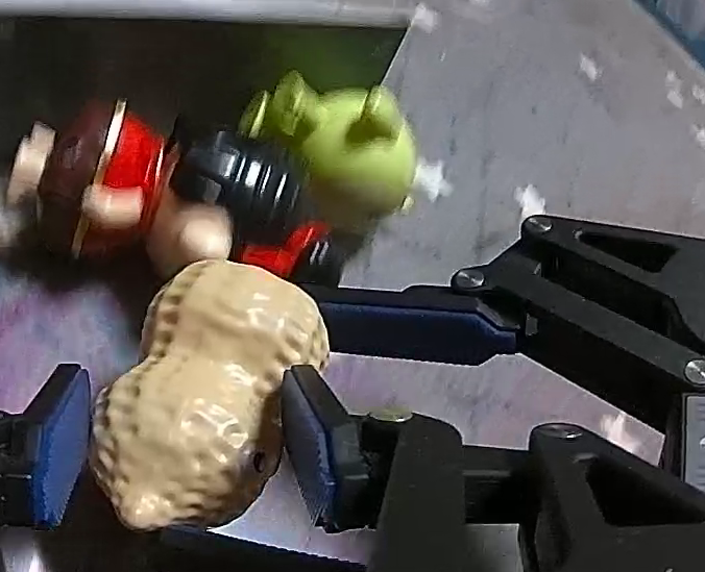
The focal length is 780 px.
Question: Depth of the tan peanut toy near 208,392 from the viewer?
Answer: The tan peanut toy near 208,392 has a depth from the camera of 15.6 cm.

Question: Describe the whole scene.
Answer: A tan, peanut-shaped object sits between the blue-padded fingers of a black gripper. Behind it are blurry, glossy toy-like objects in green, black, red and brown. The surface beneath is greyish with white star shapes and some purple tints.

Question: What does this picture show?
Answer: It shows a black gripper with blue pads around a tan peanut-shaped object, with several colourful toy-like objects blurred behind it.

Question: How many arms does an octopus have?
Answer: An octopus has eight arms.

Question: Tell me the distance between the camera and the green toy near 338,142.
Answer: Measured from the camera, the green toy near 338,142 is 26.1 cm away.

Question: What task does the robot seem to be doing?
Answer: It seems to be grasping a peanut-shaped toy with its gripper.

